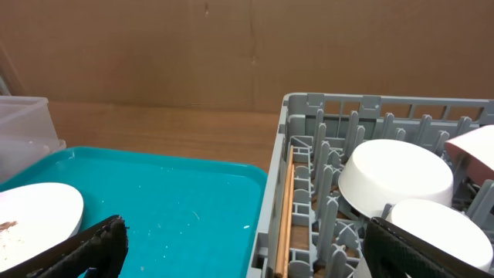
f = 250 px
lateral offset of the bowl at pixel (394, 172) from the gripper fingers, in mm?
153 millimeters to the right to line up with the bowl at pixel (394, 172).

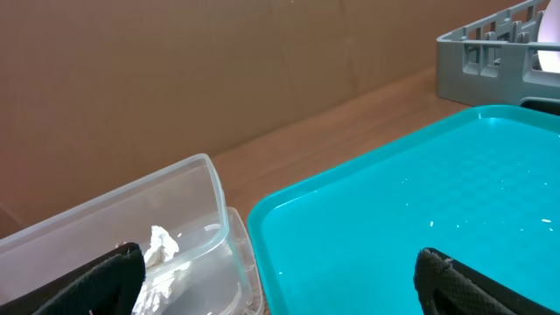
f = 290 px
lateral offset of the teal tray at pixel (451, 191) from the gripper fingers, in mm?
195 millimeters to the right to line up with the teal tray.

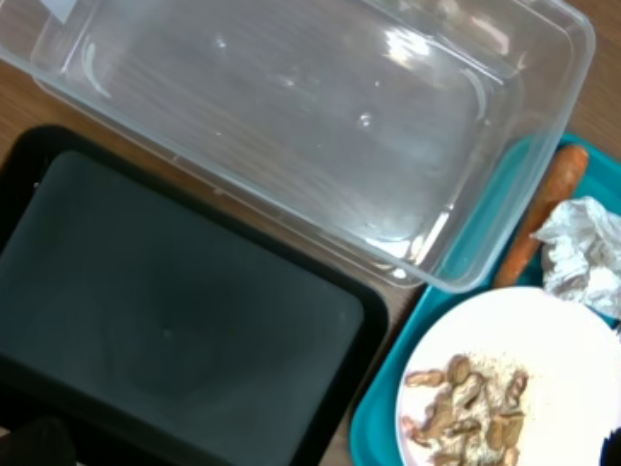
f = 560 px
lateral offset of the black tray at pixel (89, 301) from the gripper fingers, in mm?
174 millimeters to the left to line up with the black tray.

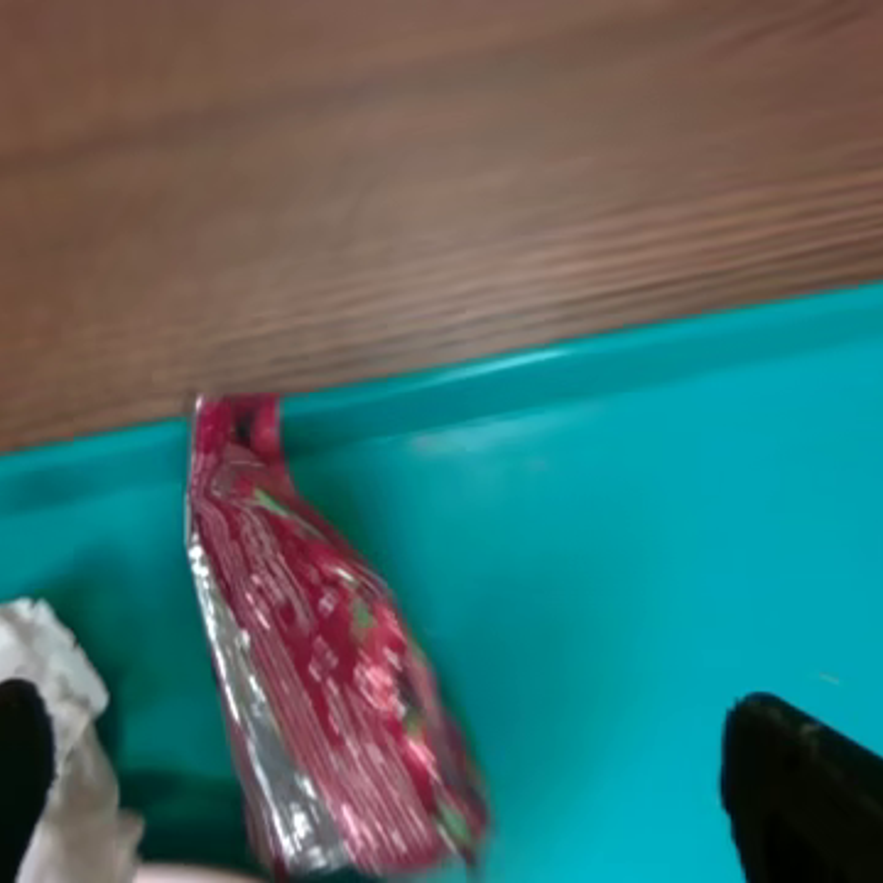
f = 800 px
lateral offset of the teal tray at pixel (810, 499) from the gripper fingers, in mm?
123 millimeters to the right to line up with the teal tray.

